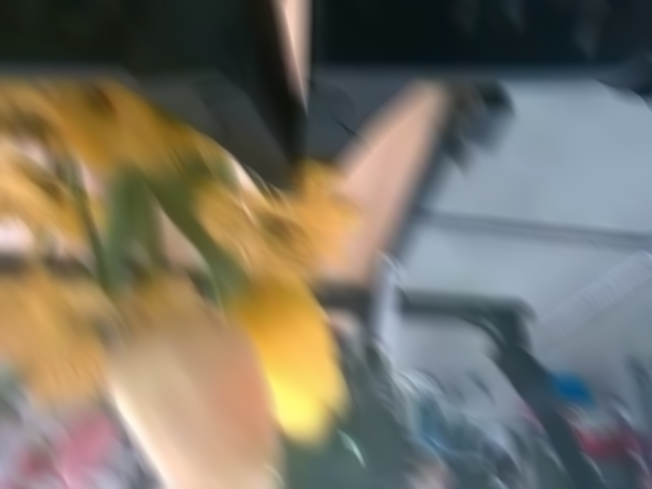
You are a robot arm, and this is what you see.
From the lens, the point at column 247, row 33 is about 0.2 feet away.
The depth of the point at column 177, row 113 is 0.2 feet.
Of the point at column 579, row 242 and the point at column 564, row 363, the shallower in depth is the point at column 579, row 242.
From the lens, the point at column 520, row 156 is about 5.0 feet away.
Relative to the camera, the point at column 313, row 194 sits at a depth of 0.3 feet.
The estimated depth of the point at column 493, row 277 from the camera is 7.6 feet.
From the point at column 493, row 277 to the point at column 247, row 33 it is 8.0 feet.
